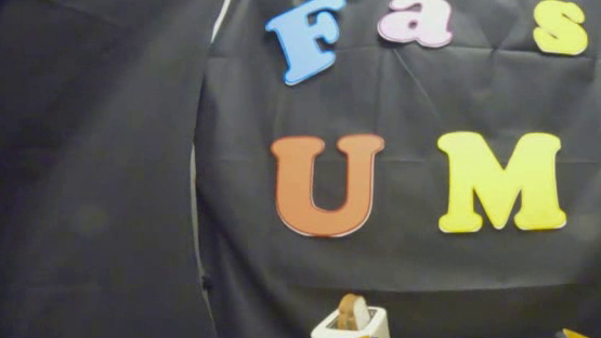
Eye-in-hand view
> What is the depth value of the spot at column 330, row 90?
106.2 cm
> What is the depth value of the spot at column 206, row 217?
111.2 cm
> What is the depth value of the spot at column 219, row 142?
110.5 cm
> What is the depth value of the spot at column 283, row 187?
102.6 cm
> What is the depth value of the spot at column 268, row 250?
100.7 cm
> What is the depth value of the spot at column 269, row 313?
100.4 cm
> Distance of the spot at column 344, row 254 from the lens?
91.8 cm
